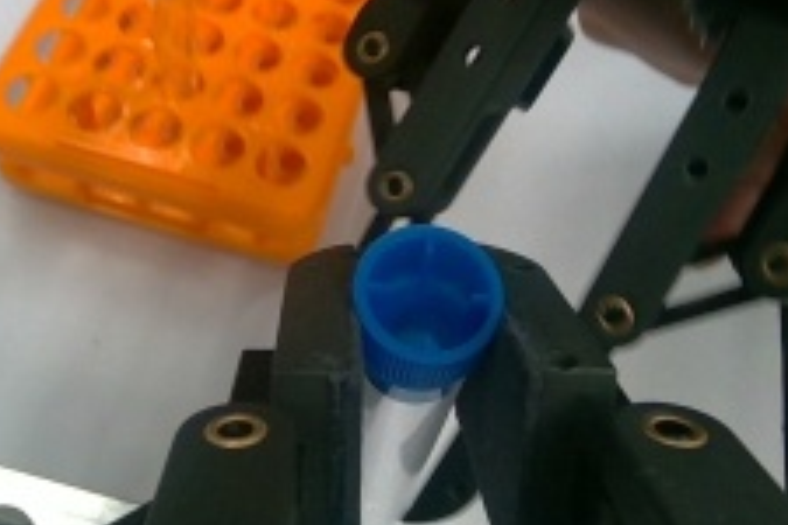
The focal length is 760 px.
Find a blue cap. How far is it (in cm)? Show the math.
Location: (429, 288)
Edge pixels: (429, 225), (429, 386)
Span in pixels = 386 - 225 = 161 px
True span ≈ 1.8 cm
Depth = focal length * true span / span in pixels = 760 * 1.8 / 161 = 8.5 cm
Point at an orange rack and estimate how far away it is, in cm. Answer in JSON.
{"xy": [211, 166], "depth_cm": 25.5}
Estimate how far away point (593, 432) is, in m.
0.078
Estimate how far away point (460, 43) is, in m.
0.116
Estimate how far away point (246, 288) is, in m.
0.288
